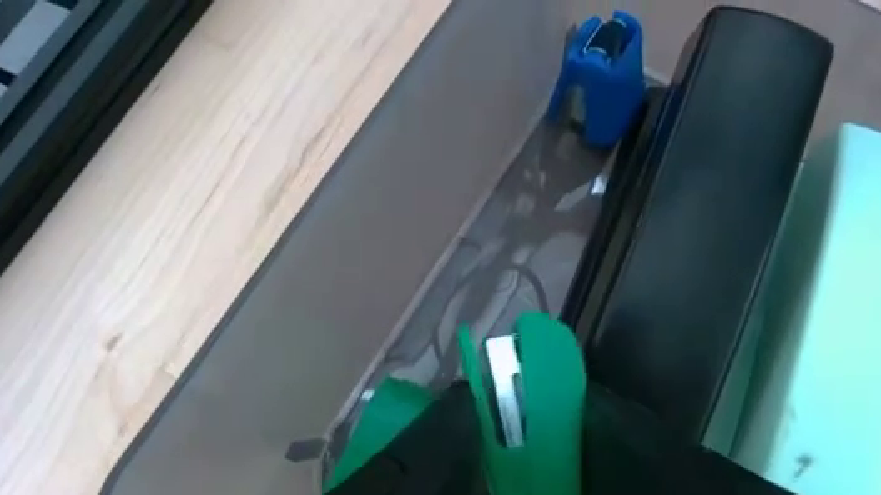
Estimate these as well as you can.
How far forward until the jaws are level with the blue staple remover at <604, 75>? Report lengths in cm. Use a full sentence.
Measured along the approach axis, the fingertips are short of the blue staple remover at <604, 75> by 5.8 cm.

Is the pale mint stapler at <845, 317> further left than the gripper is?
no

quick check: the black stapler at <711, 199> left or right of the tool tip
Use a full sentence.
Aligning the TCP with the black stapler at <711, 199> requires a shift to the right.

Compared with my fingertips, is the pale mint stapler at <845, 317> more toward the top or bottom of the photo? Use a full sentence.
The pale mint stapler at <845, 317> is closer to the top edge than the fingertips.

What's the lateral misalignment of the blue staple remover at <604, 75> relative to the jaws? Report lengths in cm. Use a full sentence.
The horizontal offset in the image from the tool tip to the blue staple remover at <604, 75> is 2.5 cm to the right.

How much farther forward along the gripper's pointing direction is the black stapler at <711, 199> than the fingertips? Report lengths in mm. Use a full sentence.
Along the gripper's pointing direction, the black stapler at <711, 199> lies ahead of the fingertips by 23 mm.

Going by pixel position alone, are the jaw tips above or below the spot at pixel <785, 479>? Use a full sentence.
The jaw tips appear above the spot at pixel <785, 479> in the photo.

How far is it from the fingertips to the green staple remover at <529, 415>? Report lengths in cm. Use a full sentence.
The straight-line distance between the gripper tips and the green staple remover at <529, 415> is 1.6 cm.

